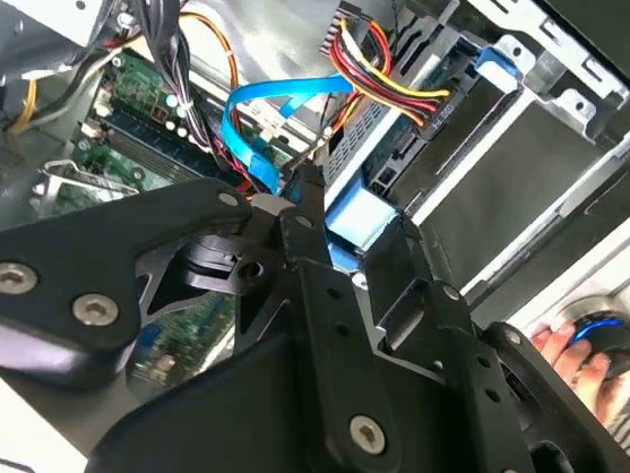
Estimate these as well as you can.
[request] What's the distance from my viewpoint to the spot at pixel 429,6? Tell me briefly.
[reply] Its depth is about 0.150 m.
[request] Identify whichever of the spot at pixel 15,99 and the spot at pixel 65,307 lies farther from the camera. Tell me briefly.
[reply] My answer is the spot at pixel 15,99.
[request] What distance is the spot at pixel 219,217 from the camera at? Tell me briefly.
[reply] 0.101 m or so.
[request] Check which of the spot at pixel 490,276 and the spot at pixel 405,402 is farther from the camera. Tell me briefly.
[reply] The spot at pixel 490,276 is the more distant one.
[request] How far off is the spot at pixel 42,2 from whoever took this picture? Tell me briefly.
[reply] It's 0.160 m away.
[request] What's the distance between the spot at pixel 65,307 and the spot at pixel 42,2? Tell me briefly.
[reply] About 0.148 m, straight-line.
